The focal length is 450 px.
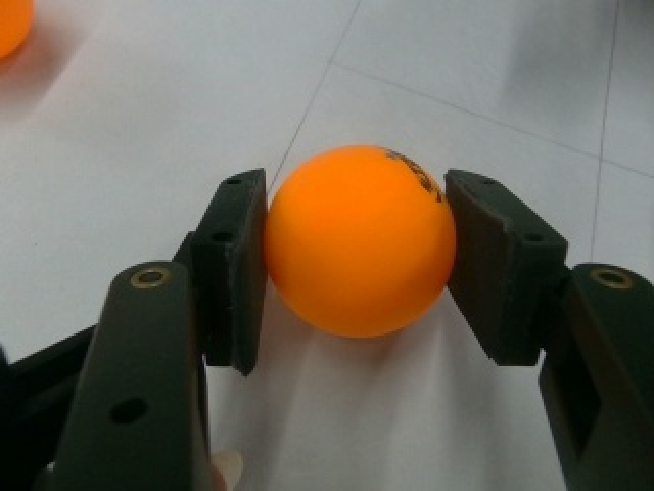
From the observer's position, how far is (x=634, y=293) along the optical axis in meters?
0.066

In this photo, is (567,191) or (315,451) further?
(567,191)

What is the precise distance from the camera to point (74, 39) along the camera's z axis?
13.8 centimetres

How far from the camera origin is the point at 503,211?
0.267 ft

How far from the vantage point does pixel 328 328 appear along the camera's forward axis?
3.27 inches

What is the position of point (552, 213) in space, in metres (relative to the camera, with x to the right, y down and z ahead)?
(0.067, -0.009, 0.132)

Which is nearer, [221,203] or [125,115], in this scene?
[221,203]

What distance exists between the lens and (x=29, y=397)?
2.55 inches

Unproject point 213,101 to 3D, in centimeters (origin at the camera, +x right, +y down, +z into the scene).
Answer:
(-3.4, -4.4, 13.5)

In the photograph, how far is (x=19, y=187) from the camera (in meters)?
0.116

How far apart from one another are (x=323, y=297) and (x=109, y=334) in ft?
0.109

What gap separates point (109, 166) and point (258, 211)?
56mm

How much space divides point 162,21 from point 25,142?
0.059 meters

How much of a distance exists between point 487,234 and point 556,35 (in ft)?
0.408

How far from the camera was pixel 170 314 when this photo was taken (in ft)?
0.211

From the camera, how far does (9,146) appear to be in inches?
4.75

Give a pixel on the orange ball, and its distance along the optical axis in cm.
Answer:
(360, 240), 7.1 cm

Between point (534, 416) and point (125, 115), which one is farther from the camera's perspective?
point (125, 115)
